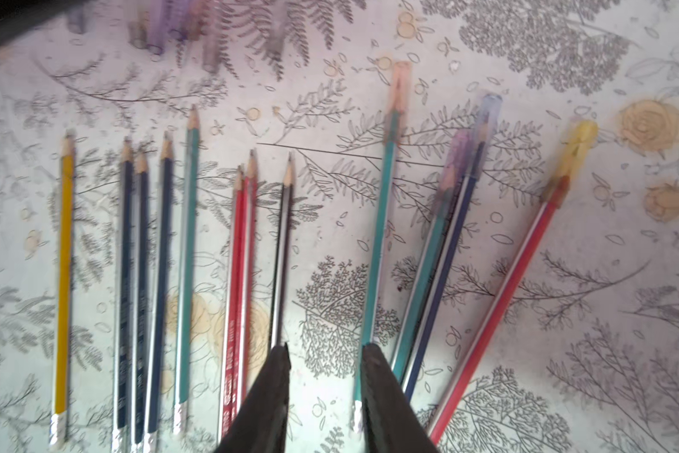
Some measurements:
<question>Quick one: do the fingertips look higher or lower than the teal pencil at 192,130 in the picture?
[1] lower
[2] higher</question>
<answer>1</answer>
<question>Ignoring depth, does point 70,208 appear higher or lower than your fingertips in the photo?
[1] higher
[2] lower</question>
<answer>1</answer>
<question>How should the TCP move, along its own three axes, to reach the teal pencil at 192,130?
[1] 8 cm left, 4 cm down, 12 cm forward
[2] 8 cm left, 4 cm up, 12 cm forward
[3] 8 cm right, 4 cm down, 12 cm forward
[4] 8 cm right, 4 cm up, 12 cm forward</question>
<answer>2</answer>
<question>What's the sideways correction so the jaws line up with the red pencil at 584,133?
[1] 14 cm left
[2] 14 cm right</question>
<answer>2</answer>
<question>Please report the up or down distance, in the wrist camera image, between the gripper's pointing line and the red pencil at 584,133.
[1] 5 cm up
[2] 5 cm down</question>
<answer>1</answer>
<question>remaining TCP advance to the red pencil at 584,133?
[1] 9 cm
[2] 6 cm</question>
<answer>1</answer>
